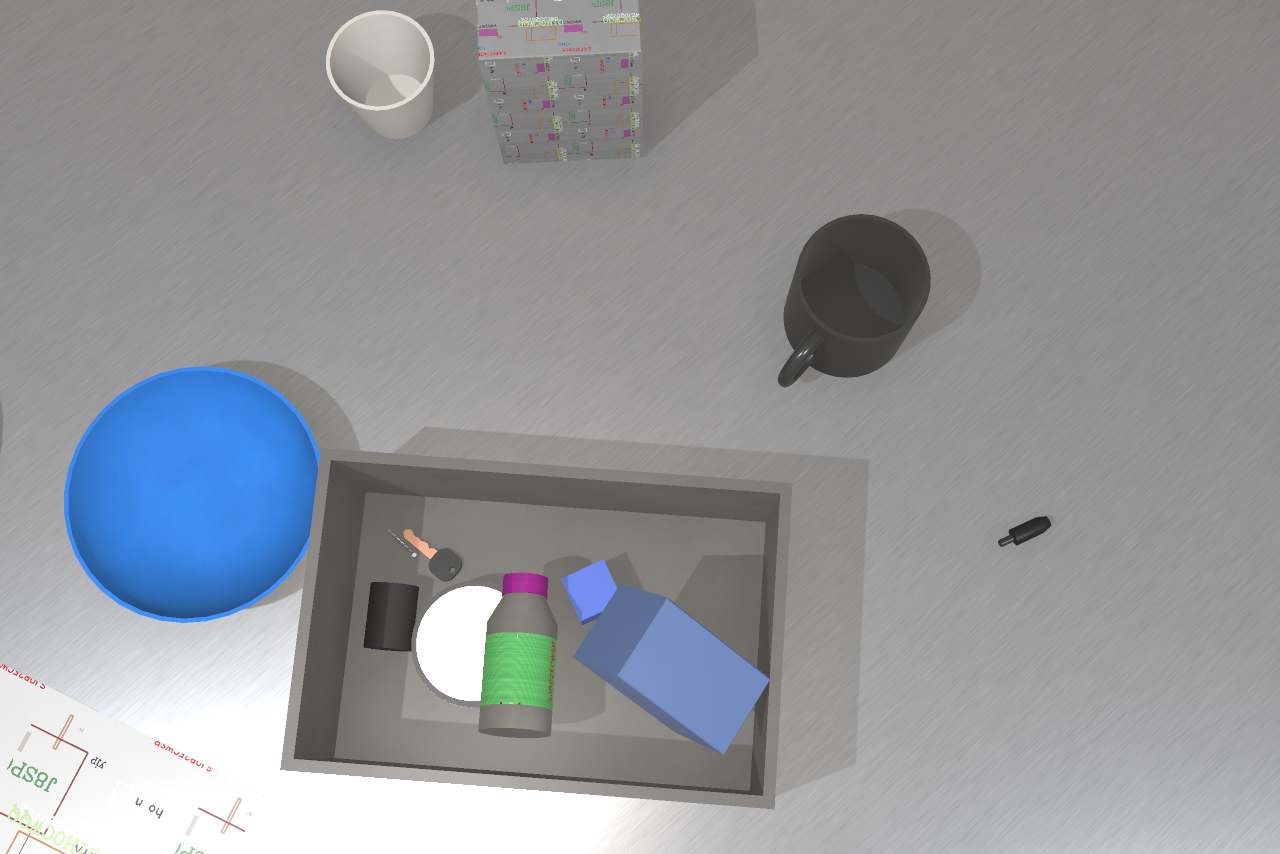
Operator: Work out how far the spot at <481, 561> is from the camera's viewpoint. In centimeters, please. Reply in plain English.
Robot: The estimated depth of the spot at <481, 561> from the camera is 102.5 centimetres.
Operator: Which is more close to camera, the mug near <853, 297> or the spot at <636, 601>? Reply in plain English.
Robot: Comparing how far the mug near <853, 297> and the spot at <636, 601> are from the camera, the nearer is the spot at <636, 601>.
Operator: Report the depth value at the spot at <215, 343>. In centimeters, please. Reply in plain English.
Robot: Judging by eye, the spot at <215, 343> is 106.4 centimetres from the camera.
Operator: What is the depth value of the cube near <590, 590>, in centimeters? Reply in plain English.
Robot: The cube near <590, 590> appears at a camera distance of 98.8 centimetres.
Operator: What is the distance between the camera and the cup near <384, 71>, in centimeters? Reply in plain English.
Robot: The distance from the camera to the cup near <384, 71> comes out to 109.9 centimetres.
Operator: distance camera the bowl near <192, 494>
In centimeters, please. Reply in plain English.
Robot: The camera is separated from the bowl near <192, 494> by 103.6 centimetres.
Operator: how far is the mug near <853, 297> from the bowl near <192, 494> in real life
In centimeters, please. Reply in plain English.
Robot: Straight-line distance, the bowl near <192, 494> to the mug near <853, 297>: 49.7 centimetres.
